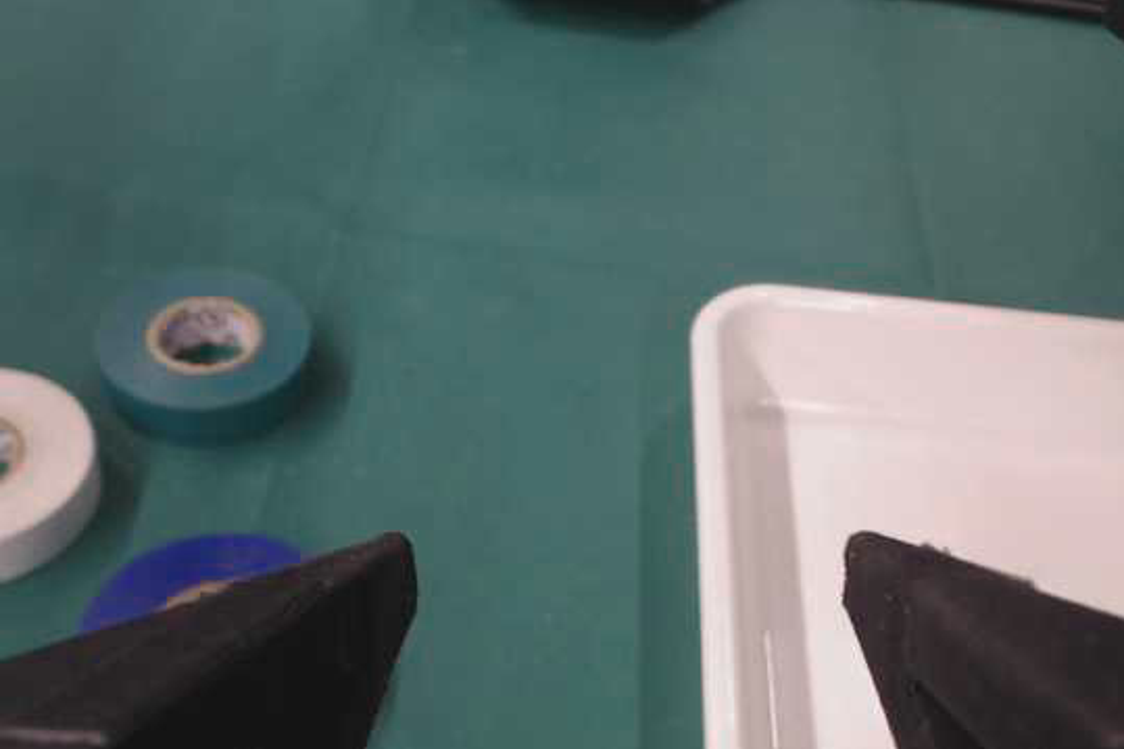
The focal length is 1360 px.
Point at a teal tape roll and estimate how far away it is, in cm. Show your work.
Pixel: (201, 349)
Opposite edges: (99, 354), (307, 354)
Size in the image = 307 - 99 = 208 px
Real size ≈ 6.5 cm
Distance = focal length * real size / size in the image = 1360 * 6.5 / 208 = 42.5 cm
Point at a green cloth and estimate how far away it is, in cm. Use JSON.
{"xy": [503, 192], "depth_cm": 55.3}
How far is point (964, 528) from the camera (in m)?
0.470
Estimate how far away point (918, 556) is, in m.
0.135
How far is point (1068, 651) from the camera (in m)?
0.103
